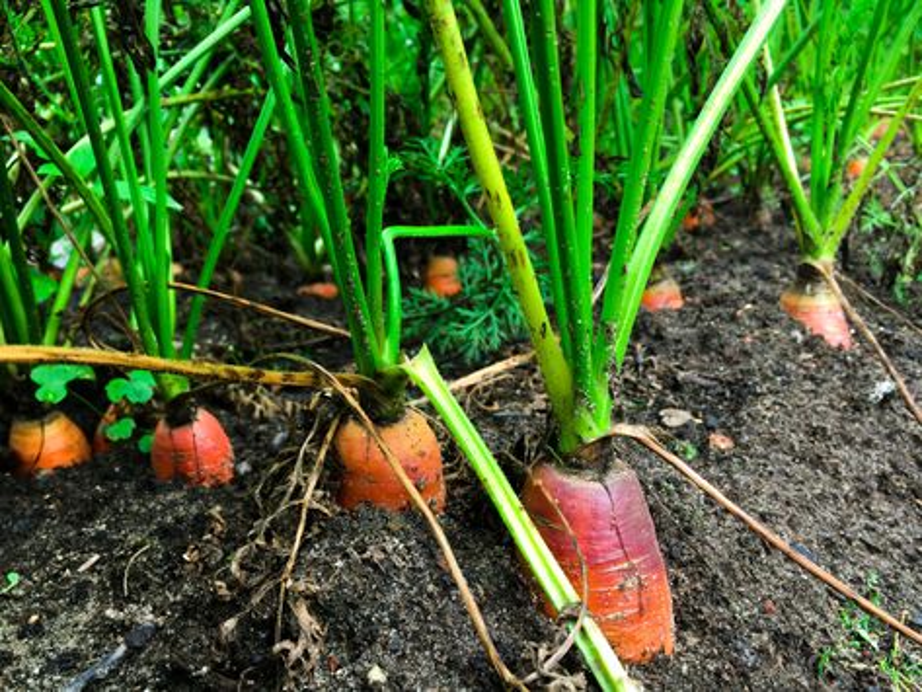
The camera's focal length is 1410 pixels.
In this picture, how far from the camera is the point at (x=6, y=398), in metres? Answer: Around 0.517 metres.
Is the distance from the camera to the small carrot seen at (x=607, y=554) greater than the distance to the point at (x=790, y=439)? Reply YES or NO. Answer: NO.
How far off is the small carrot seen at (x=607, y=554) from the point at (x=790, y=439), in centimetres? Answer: Around 13.0 centimetres.
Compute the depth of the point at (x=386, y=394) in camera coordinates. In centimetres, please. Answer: Around 44.5 centimetres.
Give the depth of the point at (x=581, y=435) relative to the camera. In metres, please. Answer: Around 0.415 metres.
